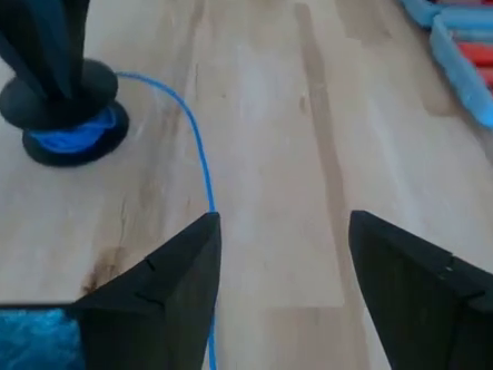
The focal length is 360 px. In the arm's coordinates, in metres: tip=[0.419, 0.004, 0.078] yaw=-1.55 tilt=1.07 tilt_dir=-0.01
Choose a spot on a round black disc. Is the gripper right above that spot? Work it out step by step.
Round black disc: pixel (45, 157)
Spot straight below the gripper: (266, 322)
Gap right in the image ≈ -0.134 m
Gap up in the image ≈ 0.093 m
Image right, in the arm's axes = (cos(yaw), sin(yaw)) = (cos(-1.55), sin(-1.55)) = (0.021, -1.000)
Image up, in the arm's axes = (-sin(yaw), cos(yaw)) = (1.000, 0.021)
Move = gap right * image right + gap up * image up = -0.134 * (0.021, -1.000) + 0.093 * (1.000, 0.021) = (0.090, 0.136) m
New position = tip + move = (0.419, 0.004) + (0.090, 0.136) = (0.509, 0.140) m
Length of the move = sqrt(0.090^2 + 0.136^2) = 0.163 m
Lined up (within 0.02 m)? 0.163 >= 0.02, so no
